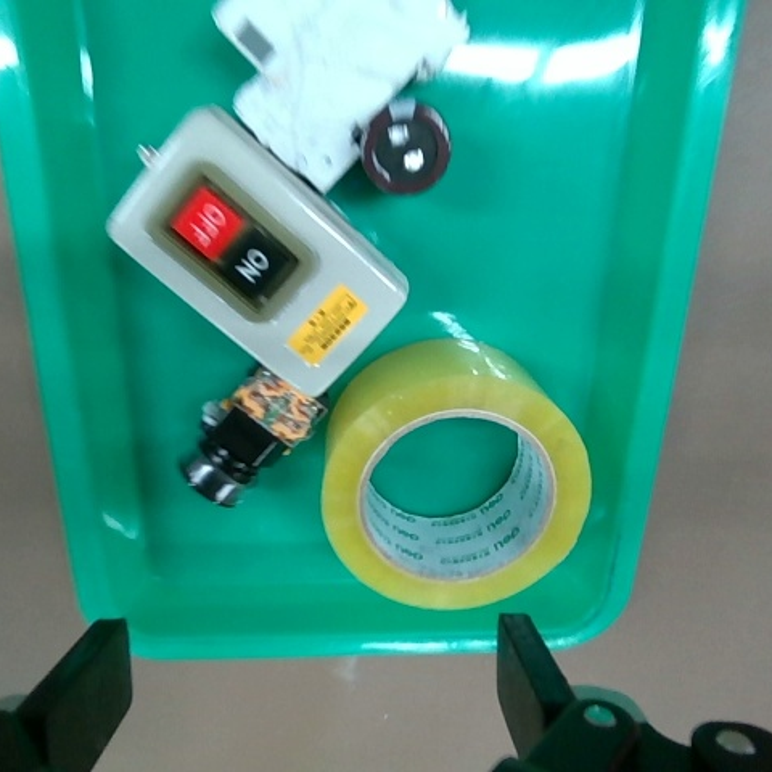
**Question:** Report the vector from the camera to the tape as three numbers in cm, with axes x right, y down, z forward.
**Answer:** (5.1, 7.4, 28.0)

